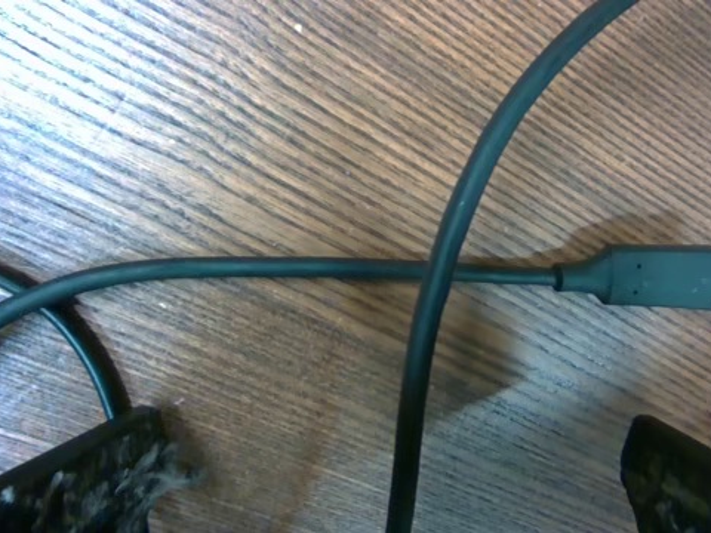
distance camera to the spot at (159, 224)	0.097 metres
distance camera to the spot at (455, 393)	0.111 metres
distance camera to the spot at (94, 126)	0.094 metres
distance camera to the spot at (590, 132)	0.107 metres
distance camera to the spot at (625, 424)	0.119 metres
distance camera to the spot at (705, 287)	0.102 metres
